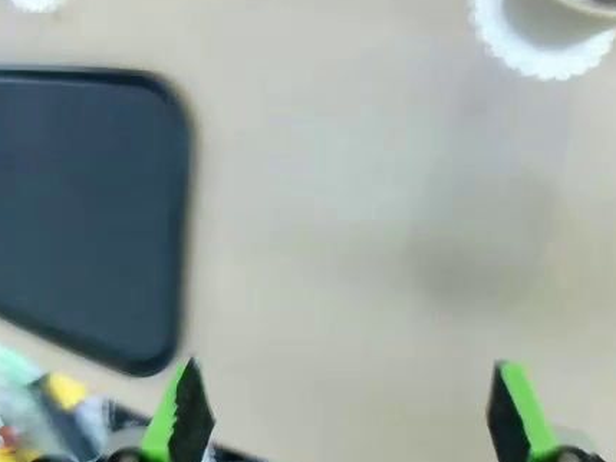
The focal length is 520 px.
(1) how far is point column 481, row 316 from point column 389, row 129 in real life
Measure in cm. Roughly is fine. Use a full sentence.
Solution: The straight-line distance between point column 389, row 129 and point column 481, row 316 is 14 cm.
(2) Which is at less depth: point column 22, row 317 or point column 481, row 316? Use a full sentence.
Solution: Comparing point column 22, row 317 and point column 481, row 316, the smaller distance from the camera belongs to point column 481, row 316.
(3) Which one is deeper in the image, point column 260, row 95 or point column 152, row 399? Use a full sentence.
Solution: Of point column 152, row 399 and point column 260, row 95, the camera is farther from point column 152, row 399.
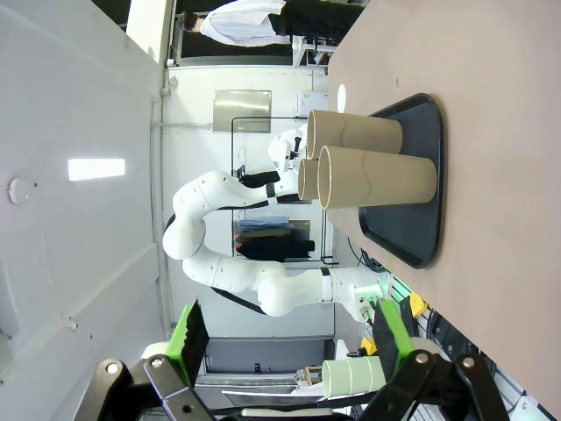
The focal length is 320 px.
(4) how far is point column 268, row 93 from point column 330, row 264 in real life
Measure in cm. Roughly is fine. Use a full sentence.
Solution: The straight-line distance between point column 330, row 264 and point column 268, row 93 is 248 cm.
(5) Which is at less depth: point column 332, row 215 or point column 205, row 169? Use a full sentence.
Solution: Comparing point column 332, row 215 and point column 205, row 169, the smaller distance from the camera belongs to point column 332, row 215.
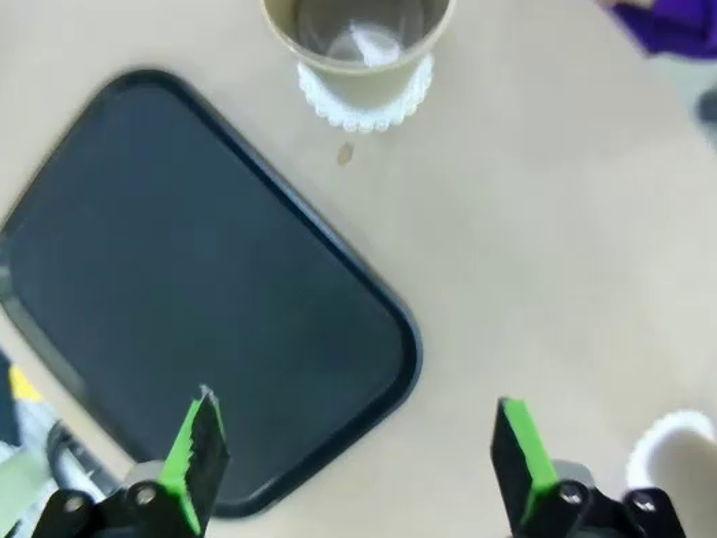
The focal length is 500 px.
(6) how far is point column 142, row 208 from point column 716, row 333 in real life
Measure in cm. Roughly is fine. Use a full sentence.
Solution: The straight-line distance between point column 716, row 333 and point column 142, row 208 is 48 cm.
